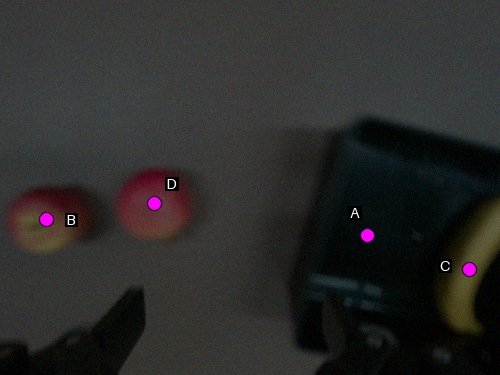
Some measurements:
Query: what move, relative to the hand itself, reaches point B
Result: 8.1in left, 0.7in up, 6.0in forward.
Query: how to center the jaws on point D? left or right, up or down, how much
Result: 3.5in left, 1.4in up.
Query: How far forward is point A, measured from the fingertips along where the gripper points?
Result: 9.0in.
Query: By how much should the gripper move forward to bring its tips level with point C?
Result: 7.7in.
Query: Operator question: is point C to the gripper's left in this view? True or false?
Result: False.
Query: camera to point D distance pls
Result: 12.1in.
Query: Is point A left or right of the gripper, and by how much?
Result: 6.3in right.
